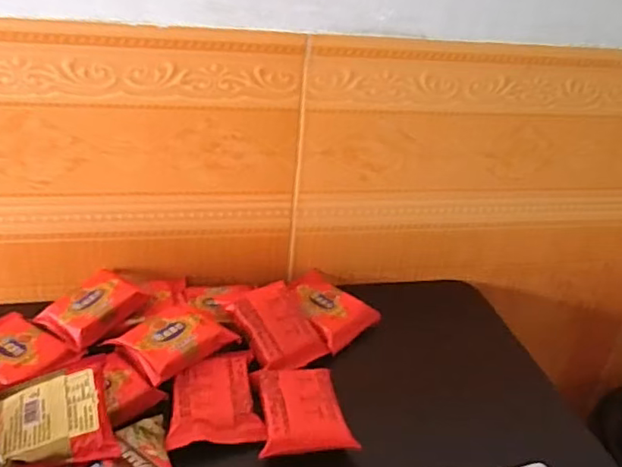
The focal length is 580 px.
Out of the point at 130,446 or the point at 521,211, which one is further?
the point at 521,211

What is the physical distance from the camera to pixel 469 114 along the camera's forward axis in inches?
21.54

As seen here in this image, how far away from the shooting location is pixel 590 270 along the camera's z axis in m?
0.694

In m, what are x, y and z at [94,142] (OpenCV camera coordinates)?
(-0.182, -0.077, 0.490)

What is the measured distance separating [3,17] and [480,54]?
0.388m

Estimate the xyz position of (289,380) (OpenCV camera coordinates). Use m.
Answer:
(-0.017, 0.114, 0.453)

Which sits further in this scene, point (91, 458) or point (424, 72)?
point (424, 72)

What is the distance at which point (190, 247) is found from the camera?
56.1 centimetres

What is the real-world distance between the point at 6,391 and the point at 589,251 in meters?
0.610

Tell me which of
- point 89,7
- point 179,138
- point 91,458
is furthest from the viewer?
point 179,138

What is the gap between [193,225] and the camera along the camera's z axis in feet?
1.805

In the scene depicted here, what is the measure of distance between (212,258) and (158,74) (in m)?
0.185

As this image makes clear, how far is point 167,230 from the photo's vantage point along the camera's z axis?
1.795ft

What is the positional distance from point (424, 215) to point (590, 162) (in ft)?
0.602

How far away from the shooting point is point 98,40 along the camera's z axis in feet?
1.475

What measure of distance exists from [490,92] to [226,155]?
250mm

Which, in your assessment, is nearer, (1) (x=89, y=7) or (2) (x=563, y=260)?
(1) (x=89, y=7)

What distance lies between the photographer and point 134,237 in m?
0.545

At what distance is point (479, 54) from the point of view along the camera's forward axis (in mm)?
521

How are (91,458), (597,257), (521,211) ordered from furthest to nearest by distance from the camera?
(597,257), (521,211), (91,458)

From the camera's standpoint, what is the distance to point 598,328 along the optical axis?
28.46 inches

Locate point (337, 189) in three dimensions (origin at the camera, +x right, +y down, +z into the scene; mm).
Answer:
(26, -42, 560)

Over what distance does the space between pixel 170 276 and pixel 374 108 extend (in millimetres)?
252
